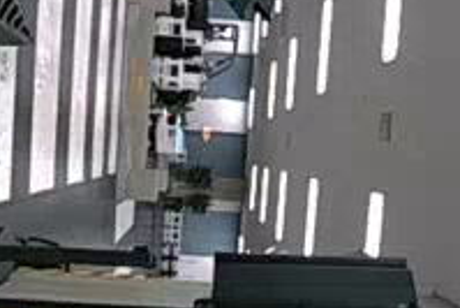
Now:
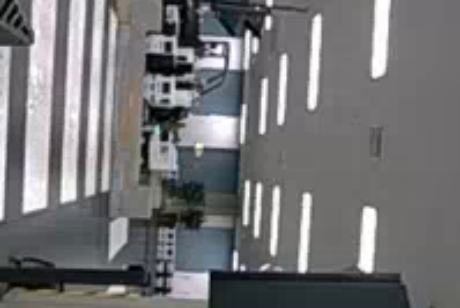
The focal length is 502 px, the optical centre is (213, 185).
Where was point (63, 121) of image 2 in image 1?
[70, 102]
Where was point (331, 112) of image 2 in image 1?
[341, 96]
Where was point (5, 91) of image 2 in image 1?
[13, 71]
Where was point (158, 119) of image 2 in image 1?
[166, 102]
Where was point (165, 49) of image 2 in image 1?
[173, 32]
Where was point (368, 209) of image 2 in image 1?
[376, 195]
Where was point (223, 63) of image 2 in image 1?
[231, 47]
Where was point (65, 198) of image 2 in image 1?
[72, 179]
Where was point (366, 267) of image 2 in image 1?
[372, 251]
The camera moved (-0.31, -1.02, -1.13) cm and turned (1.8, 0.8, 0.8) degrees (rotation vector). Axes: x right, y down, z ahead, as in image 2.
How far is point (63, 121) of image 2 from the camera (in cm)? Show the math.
Same point in image 1: (70, 102)
Lens distortion: small
Without the rotation = (70, 102) rotated by (-1.8, -0.8, -0.8) degrees = (62, 120)
Parallax in x = 62 - 63 = -1 px, too small to triangulate
Depth ≈ 410.8 cm
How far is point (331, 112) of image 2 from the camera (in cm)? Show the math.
Same point in image 1: (341, 96)
Lens distortion: small
Without the rotation = (341, 96) rotated by (-1.8, -0.8, -0.8) degrees = (332, 111)
Parallax in x = 332 - 331 = 1 px, too small to triangulate
Depth ≈ 596.0 cm
